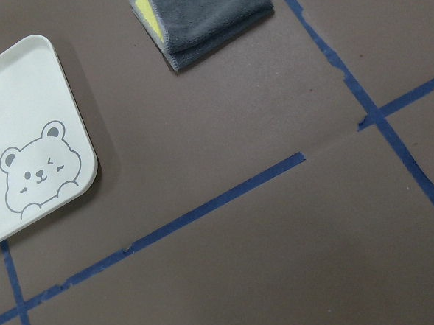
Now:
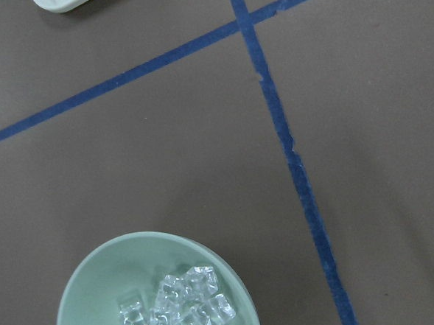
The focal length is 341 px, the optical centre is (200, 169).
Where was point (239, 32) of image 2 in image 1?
[18, 317]
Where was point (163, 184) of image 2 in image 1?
out of view
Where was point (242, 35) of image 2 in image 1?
[20, 319]
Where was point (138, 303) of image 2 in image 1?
out of view
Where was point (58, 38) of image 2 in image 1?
out of view
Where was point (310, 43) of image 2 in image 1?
out of view
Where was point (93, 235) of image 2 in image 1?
out of view
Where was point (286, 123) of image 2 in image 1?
out of view
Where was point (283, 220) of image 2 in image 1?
out of view
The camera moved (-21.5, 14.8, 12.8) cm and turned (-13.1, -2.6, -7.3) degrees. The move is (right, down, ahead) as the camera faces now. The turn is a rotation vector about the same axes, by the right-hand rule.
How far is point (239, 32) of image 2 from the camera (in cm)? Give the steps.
Match in image 1: (18, 317)
Lens distortion: small
Without the rotation = (18, 317) rotated by (13.1, 2.6, 7.3) degrees = (36, 209)
Disparity in x = 36 - 239 = -203 px
Pixels from centre = 36 - 200 = -164 px
Depth = (focal length * move right - pixels from centre * move ahead) / disparity = (341 * (-21.5) - (-164) * 12.8) / (-203) = (-7331.5 - (-2099.2)) / (-203) = -5232.3 / (-203) = 25.8 cm
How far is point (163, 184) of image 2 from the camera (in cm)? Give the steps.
Match in image 1: out of view, so can't triangulate
Estimated depth: about 27.0 cm
